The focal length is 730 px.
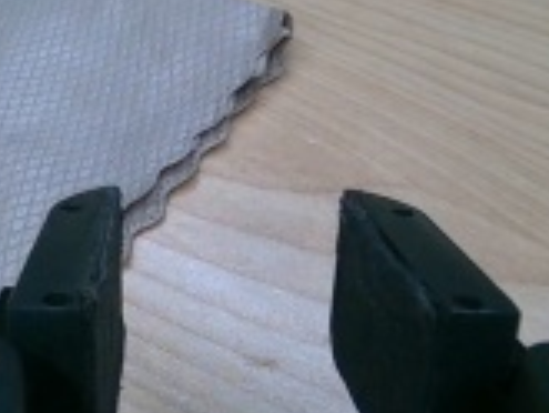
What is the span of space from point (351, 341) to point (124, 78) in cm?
12.5

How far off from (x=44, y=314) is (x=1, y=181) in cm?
10.9

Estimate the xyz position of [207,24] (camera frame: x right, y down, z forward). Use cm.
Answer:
(-1.9, -5.0, 19.9)

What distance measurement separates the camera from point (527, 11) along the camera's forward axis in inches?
8.24

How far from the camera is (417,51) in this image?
0.199 m

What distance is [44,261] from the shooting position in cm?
8.0

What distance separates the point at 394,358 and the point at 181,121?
0.115m

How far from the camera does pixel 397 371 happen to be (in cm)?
7.6

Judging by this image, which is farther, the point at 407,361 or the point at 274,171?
the point at 274,171

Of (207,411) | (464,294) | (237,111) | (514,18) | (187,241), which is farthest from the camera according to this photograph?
(514,18)

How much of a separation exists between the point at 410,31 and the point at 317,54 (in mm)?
27

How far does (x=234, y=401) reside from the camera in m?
0.139

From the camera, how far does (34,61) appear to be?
7.71 inches

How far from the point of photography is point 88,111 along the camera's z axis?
185 millimetres

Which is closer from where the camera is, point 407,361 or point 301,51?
point 407,361

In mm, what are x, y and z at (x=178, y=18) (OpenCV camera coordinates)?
(-28, -53, 202)

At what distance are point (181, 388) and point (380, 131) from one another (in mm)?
81

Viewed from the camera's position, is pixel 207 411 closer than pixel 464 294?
No

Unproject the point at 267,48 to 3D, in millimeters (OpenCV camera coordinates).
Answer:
(-2, -41, 190)

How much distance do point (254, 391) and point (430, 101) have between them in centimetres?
8.9

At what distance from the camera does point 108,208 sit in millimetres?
91

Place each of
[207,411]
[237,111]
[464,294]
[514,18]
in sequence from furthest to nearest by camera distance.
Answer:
[514,18] → [237,111] → [207,411] → [464,294]

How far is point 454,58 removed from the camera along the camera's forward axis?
0.198 m
